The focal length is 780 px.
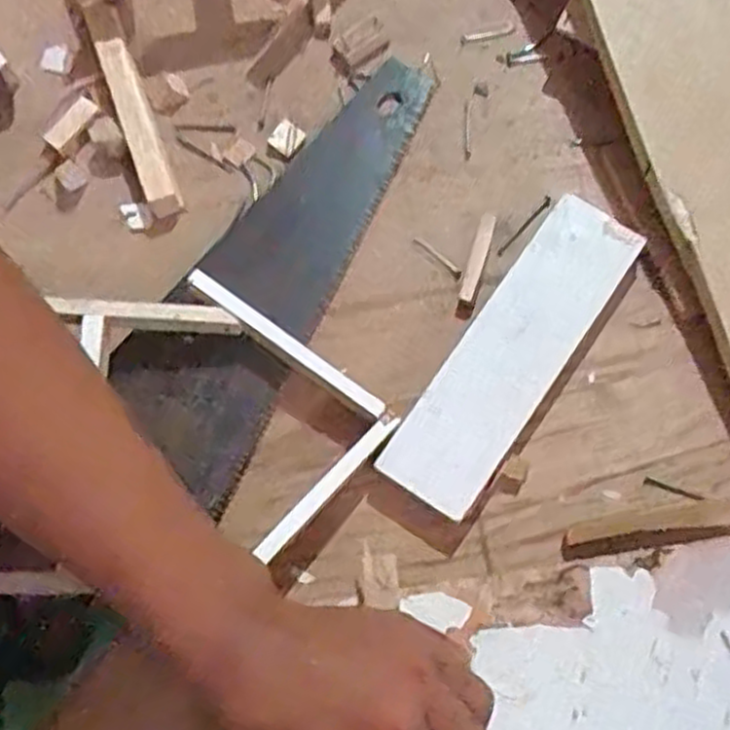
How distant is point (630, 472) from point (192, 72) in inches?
15.45

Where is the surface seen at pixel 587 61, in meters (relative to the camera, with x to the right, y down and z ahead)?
(0.139, -0.188, 0.488)

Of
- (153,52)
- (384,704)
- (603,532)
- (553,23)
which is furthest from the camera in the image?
(153,52)

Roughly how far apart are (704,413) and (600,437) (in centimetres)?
6.3

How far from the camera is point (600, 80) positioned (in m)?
0.483

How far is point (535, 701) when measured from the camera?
0.379 m

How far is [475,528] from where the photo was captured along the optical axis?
0.432 m

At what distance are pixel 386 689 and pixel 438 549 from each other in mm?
103

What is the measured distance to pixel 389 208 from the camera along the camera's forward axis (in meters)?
0.497

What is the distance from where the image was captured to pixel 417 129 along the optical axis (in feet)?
1.684

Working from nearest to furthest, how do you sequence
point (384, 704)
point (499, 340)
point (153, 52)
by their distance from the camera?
point (384, 704)
point (499, 340)
point (153, 52)

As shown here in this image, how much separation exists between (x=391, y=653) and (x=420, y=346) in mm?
188

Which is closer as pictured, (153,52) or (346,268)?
(346,268)

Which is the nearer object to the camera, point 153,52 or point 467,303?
point 467,303

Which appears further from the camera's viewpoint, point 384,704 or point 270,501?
point 270,501

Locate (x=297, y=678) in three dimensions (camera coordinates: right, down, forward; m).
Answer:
(-0.029, 0.138, 0.340)

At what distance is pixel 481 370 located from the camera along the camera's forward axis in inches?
18.09

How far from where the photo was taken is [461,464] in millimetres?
425

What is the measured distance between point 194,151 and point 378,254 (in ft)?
0.441

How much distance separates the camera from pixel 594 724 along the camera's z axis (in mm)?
372

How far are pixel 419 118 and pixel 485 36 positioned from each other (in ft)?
0.244

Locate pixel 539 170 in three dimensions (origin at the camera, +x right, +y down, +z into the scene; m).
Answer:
(0.112, -0.123, 0.498)

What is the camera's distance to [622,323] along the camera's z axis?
466 millimetres
